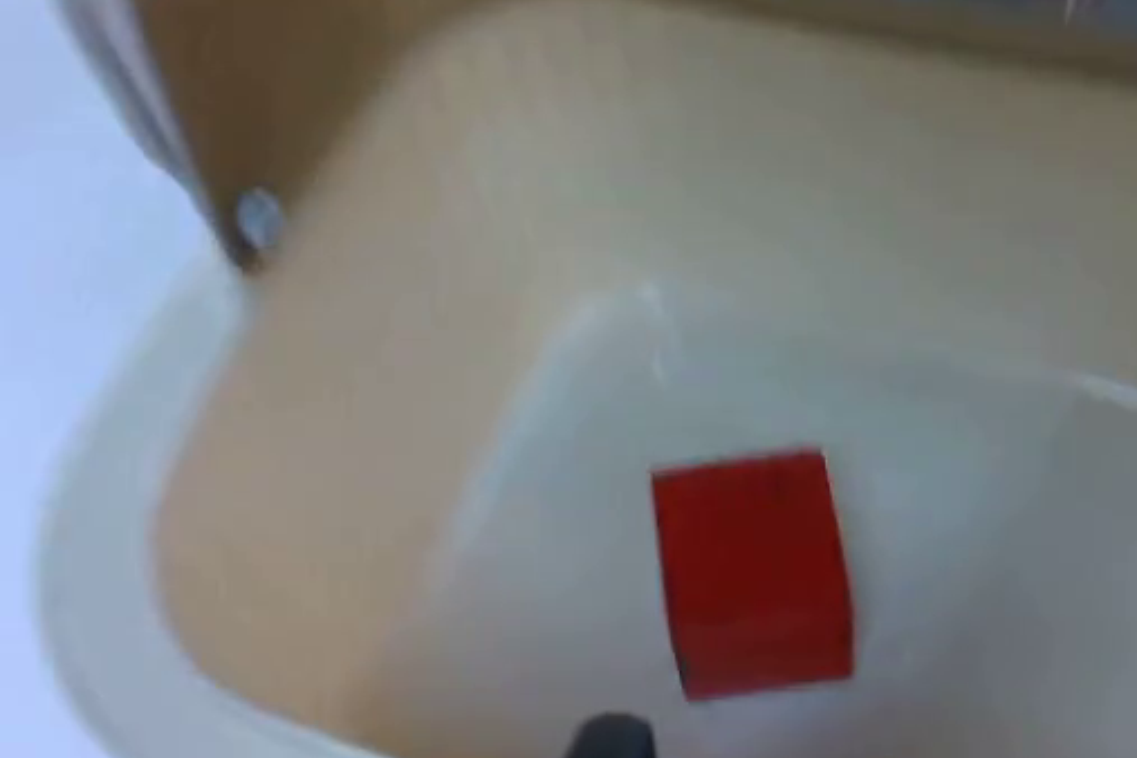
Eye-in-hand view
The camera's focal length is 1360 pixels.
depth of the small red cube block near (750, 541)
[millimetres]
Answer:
About 378 mm from the camera.
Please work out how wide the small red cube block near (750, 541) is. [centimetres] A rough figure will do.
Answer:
5 cm or so.
